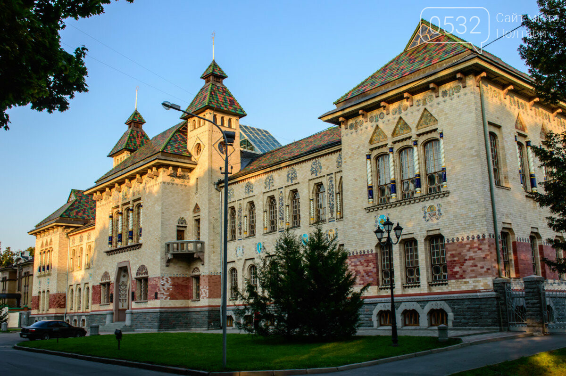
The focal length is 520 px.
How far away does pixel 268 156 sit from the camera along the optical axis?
1501 inches

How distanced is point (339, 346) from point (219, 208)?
2144 cm

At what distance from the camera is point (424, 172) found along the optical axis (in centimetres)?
2400

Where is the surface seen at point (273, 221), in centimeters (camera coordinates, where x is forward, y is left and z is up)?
(3441, 61, -222)

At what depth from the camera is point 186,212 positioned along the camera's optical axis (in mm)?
39500

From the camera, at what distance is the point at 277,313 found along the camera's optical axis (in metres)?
20.8

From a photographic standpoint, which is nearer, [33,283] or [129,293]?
[129,293]

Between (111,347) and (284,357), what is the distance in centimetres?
1008

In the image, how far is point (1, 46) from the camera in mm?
10375

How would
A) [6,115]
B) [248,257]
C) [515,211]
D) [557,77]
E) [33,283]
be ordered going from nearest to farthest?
1. [6,115]
2. [557,77]
3. [515,211]
4. [248,257]
5. [33,283]

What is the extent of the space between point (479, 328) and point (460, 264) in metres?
2.73

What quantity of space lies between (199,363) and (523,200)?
16.5m

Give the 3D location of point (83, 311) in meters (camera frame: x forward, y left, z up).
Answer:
(51.28, 19.86, -12.26)

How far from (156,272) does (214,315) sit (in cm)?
540

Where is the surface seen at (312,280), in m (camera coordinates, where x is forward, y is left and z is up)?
(20.28, -1.16, -3.63)

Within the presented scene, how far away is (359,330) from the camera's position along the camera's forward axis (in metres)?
25.0

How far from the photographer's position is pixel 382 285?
81.7 ft

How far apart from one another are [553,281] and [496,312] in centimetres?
550

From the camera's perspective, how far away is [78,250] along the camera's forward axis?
55.0 m

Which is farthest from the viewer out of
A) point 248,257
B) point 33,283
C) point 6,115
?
point 33,283

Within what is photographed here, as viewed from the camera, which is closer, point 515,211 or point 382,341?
point 382,341

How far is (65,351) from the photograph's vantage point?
22.7 m
